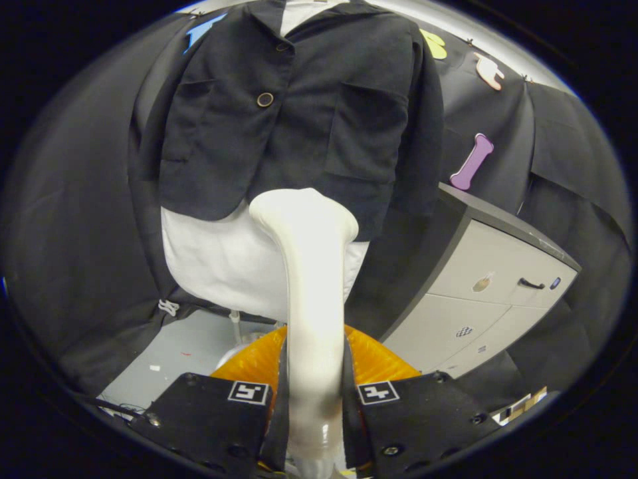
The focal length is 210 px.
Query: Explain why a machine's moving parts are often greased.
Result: Grease reduces friction and wear between the moving parts.
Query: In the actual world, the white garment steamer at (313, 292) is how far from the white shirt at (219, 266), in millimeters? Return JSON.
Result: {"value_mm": 239}
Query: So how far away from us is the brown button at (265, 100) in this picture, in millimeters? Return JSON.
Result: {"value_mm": 213}
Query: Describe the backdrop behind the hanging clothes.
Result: Black curtains with colourful letter shapes
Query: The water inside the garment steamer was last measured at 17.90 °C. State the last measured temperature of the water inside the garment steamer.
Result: The water was last measured at 17.90 °C.
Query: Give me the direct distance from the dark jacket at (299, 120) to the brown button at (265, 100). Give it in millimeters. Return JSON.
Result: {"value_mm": 59}
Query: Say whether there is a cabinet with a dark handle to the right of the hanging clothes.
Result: Yes, a pale cabinet with a dark handle stands to the right.
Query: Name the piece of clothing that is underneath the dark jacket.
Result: A white shirt
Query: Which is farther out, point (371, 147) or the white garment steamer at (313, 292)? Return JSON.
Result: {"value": "point (371, 147)"}
